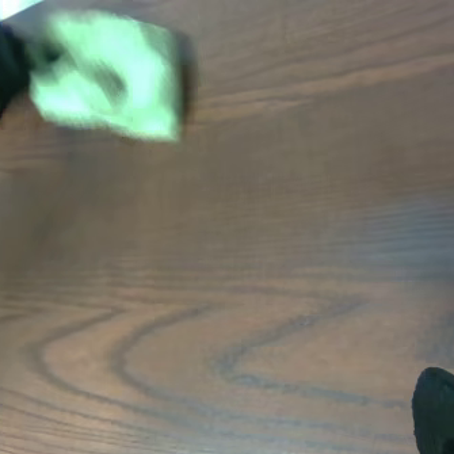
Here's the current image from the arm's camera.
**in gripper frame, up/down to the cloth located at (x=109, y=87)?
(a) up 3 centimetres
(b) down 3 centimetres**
a

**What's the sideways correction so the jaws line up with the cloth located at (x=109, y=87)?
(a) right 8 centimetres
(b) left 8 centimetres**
b

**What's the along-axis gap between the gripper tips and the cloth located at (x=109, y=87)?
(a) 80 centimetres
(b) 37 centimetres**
b

